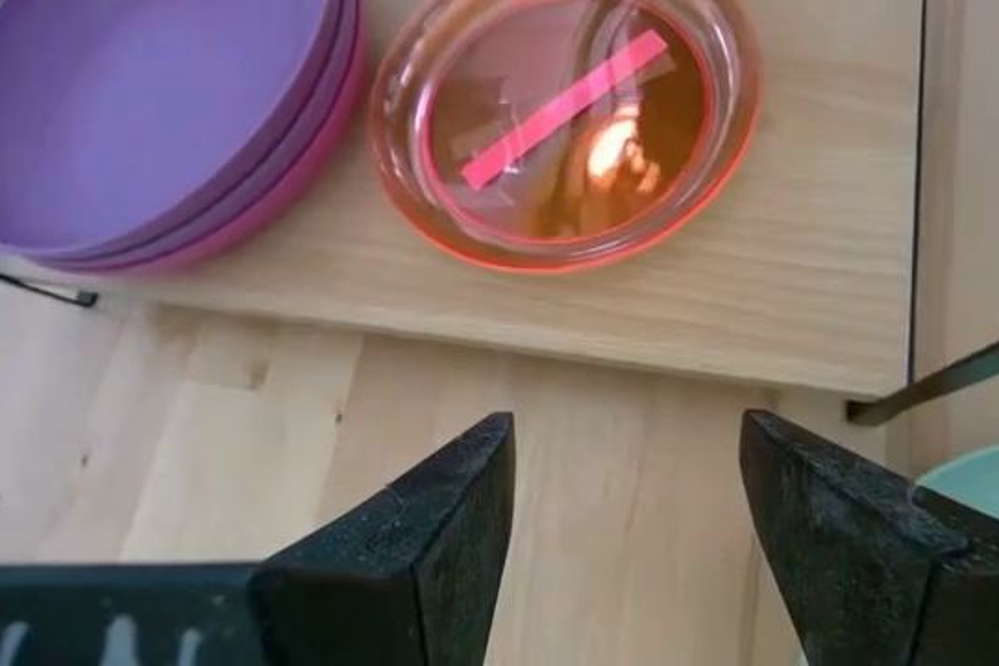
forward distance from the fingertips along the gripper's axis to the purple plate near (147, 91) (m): 0.210
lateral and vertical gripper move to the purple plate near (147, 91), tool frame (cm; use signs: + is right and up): -21.7, 7.0
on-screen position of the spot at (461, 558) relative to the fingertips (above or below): below
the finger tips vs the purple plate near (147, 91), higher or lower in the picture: lower
